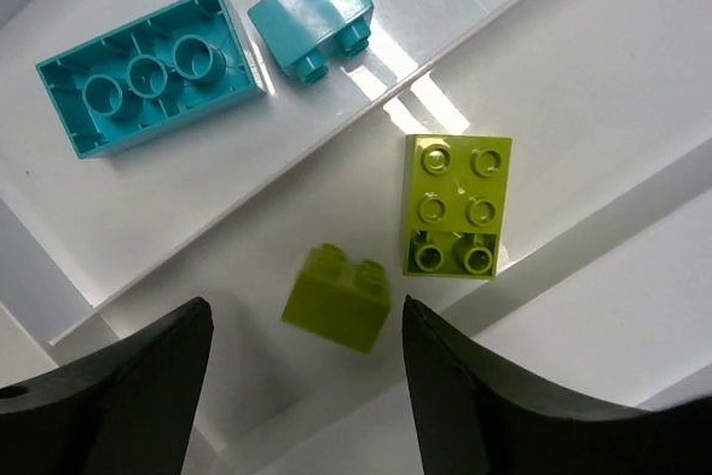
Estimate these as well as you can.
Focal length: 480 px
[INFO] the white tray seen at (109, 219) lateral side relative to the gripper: left
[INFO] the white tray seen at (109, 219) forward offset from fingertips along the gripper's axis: 0.04 meters
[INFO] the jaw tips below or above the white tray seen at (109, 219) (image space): below
